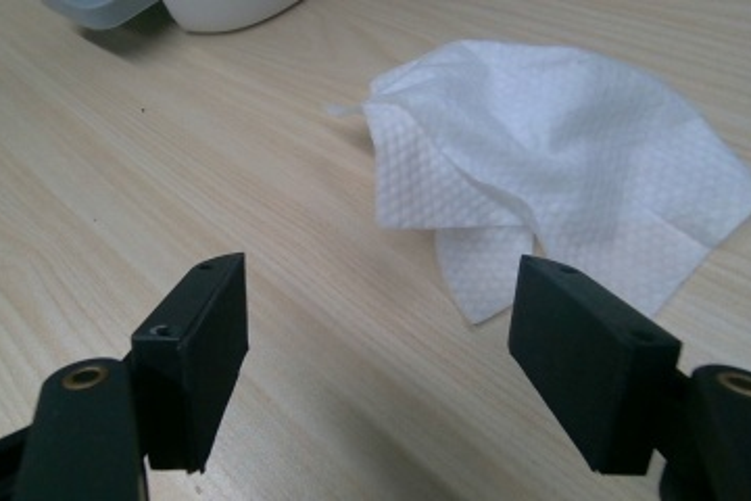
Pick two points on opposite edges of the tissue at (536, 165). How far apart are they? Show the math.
Real size ≈ 10.7 cm
Edge pixels: (432, 51), (663, 304)
Size in the image = √((663 − 432)² + (304 − 51)²) = 343 px
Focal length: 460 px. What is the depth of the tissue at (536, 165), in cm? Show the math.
Distance from the camera = focal length × real size / size in the image = 460 × 10.7 / 343 = 14.3 cm
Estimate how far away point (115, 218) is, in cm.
18.2
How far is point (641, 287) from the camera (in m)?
0.14
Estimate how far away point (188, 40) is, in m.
0.23
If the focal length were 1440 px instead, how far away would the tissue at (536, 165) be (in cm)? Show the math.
Distance from the camera = focal length × real size / size in the image = 1440 × 10.7 / 343 = 44.9 cm
